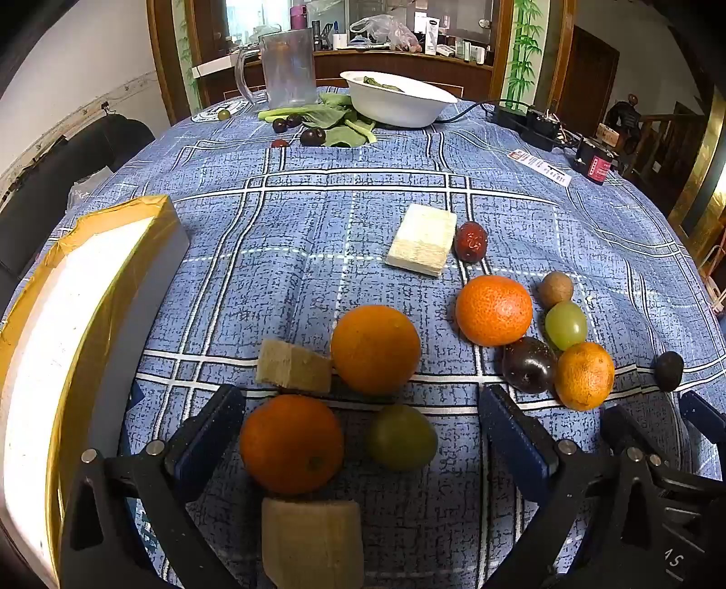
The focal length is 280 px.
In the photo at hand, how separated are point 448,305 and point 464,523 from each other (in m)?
0.105

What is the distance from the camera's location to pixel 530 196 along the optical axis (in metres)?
0.175

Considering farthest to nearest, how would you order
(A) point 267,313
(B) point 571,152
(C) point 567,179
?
(B) point 571,152 → (C) point 567,179 → (A) point 267,313

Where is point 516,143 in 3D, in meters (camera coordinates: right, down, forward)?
(0.220, -0.231, 0.304)

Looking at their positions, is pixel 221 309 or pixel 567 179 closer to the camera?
pixel 221 309

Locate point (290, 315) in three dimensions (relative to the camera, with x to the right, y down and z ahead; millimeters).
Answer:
(-35, 5, 134)

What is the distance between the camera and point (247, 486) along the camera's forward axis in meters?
0.086

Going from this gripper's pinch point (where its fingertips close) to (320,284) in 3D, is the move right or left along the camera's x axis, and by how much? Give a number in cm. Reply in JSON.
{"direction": "left", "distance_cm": 2.1}

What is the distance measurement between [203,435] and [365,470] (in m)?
0.061

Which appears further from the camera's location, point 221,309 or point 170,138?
point 170,138

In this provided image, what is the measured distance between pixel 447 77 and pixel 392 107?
0.790 meters

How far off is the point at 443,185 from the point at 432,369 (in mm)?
141

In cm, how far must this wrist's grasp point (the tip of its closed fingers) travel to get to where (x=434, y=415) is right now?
4.0

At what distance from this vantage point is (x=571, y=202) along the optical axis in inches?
8.53

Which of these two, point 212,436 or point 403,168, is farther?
point 403,168

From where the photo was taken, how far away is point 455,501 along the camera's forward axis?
0.084 m

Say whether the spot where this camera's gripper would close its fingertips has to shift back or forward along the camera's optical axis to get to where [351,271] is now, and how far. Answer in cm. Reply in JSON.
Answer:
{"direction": "forward", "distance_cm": 2.2}

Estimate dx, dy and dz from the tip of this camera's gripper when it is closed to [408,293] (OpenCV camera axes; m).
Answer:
(0.025, -0.041, 0.014)

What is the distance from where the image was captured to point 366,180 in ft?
0.667

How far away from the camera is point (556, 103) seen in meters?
0.669

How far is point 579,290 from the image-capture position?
142mm

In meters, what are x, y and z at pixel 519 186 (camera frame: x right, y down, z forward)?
(0.151, -0.113, 0.218)

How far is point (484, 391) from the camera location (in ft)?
0.331

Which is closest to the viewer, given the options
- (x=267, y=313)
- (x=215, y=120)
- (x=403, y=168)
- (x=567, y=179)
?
(x=267, y=313)

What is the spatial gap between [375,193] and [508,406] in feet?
0.545

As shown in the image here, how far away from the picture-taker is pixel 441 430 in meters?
0.103

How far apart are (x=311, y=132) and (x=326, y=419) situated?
273 mm
